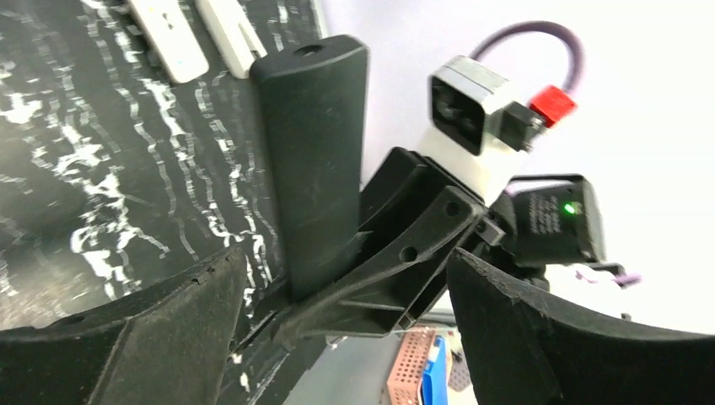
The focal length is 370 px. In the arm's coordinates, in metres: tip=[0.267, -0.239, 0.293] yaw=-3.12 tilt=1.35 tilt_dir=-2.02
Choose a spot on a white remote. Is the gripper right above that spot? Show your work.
White remote: pixel (162, 27)
Spot straight below the gripper: (310, 250)
Gap right in the picture: about 0.076 m (measured in the arm's xy plane; from this camera angle, the point appears left of the landing spot)
Gap up in the picture: about 0.236 m
Picture right, in the arm's axes = (cos(yaw), sin(yaw)) = (cos(-3.12), sin(-3.12)) = (-1.000, -0.022)
Picture up, in the arm's axes = (-sin(yaw), cos(yaw)) = (0.022, -1.000)
Move = gap right * picture right + gap up * picture up = 0.076 * (-1.000, -0.022) + 0.236 * (0.022, -1.000) = (-0.071, -0.238) m
New position = tip + move = (0.267, -0.239) + (-0.071, -0.238) = (0.196, -0.477) m
Length of the move = sqrt((-0.071)^2 + (-0.238)^2) = 0.248 m
Lined up (within 0.02 m)? 0.248 >= 0.02, so no
